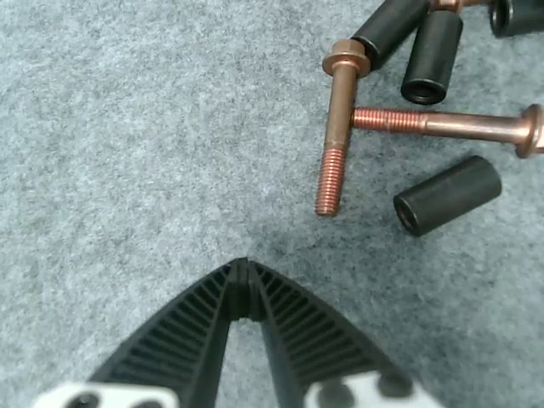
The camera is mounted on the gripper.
Input: Determine the physical width of the loose black sleeve.
Output: 0.7 inches
Input: Distance of the copper bolt from the lens?
Output: 6.3 inches
Input: How far is the loose black sleeve from me, looking through this camera?
Output: 5.5 inches
